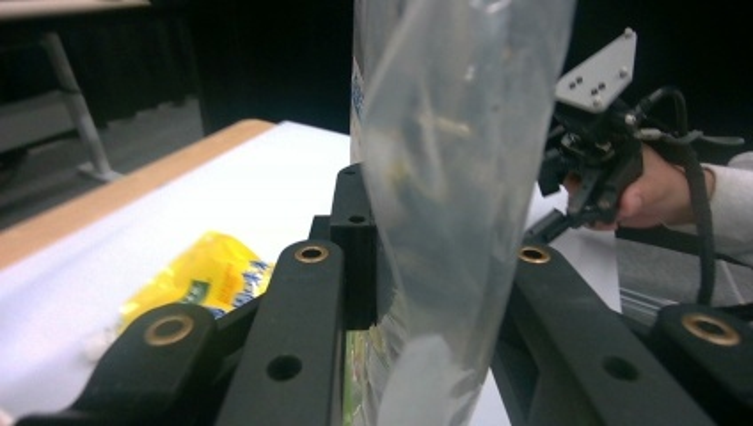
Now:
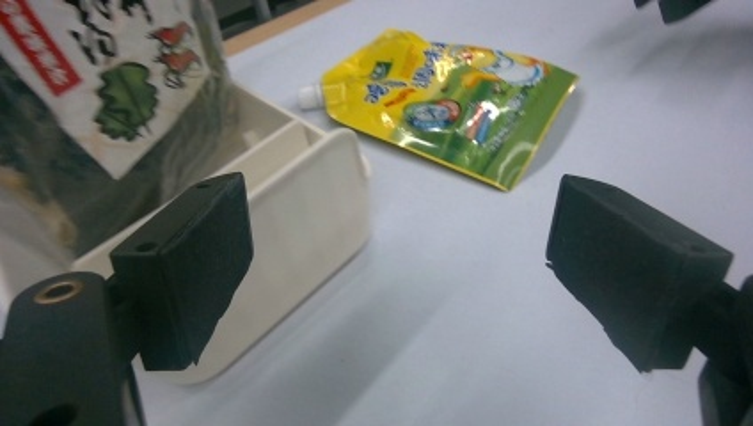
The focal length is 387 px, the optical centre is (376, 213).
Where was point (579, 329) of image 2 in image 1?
out of view
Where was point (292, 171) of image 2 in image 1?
out of view
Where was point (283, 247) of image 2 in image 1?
out of view
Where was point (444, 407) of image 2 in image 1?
out of view
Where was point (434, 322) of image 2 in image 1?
out of view
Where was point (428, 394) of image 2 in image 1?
out of view
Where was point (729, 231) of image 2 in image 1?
out of view
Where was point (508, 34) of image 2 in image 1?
hidden
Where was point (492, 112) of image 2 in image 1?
hidden
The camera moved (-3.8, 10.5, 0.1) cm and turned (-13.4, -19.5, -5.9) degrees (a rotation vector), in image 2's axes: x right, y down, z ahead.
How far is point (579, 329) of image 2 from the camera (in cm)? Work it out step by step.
Same point in image 1: out of view, so can't triangulate
Depth ≈ 18.5 cm
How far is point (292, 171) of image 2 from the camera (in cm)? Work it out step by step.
Same point in image 1: out of view, so can't triangulate
Depth ≈ 14.4 cm
